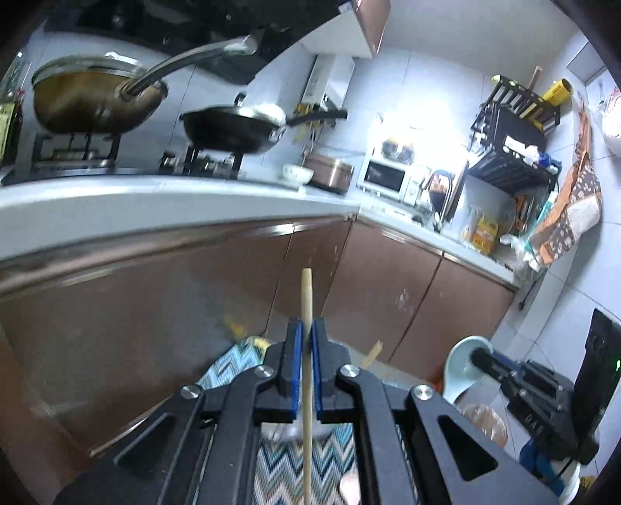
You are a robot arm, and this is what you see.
Judge whether the zigzag-patterned cloth @ 232,361 lies more than 20 cm away from the camera. True or false?
Answer:
true
So how far away from us is pixel 186,304 in this picture? A rough figure will do.
Answer:
32 cm
Depth-wise, pixel 392,136 or pixel 453,269: which comes first?
Answer:
pixel 453,269
Compute the depth of pixel 360,178 in camera coordinates. A rough figure will do.
Answer:
154 cm
